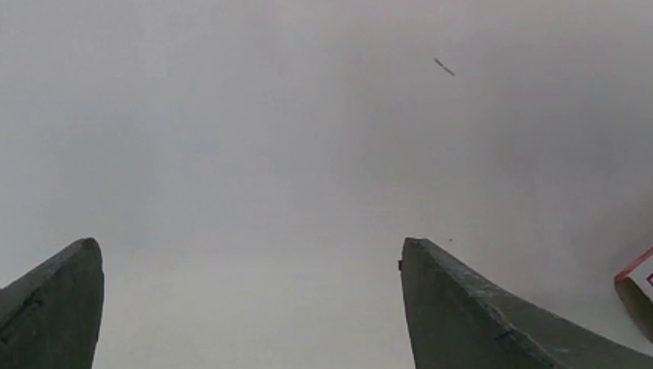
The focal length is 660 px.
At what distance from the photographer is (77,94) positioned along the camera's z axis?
285mm

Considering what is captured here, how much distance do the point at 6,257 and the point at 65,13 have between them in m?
0.117

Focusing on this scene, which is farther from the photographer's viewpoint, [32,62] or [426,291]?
[32,62]

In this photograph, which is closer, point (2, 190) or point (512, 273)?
point (2, 190)

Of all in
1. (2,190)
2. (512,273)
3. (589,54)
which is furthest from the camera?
(589,54)

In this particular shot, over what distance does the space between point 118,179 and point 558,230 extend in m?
0.202

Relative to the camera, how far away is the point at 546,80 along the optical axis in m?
0.344

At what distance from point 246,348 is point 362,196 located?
0.085m

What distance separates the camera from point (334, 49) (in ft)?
1.056

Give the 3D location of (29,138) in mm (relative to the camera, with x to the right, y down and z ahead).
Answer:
(-128, -20, 274)

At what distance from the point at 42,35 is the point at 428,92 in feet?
0.601

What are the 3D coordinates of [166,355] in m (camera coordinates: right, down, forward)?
(-0.064, 0.069, 0.260)

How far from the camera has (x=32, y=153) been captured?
272 millimetres

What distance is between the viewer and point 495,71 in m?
0.339

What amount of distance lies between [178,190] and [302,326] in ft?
0.257

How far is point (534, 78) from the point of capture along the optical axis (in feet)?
1.124

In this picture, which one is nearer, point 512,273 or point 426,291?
point 426,291

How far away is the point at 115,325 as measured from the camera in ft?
0.850

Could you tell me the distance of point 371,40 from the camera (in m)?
0.328

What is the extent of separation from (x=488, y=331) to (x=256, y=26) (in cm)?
24.6

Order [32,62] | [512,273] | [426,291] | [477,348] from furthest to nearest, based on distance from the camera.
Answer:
[512,273], [32,62], [426,291], [477,348]

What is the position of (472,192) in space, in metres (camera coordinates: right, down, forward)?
(0.067, 0.004, 0.314)

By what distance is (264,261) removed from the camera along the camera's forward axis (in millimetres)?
281
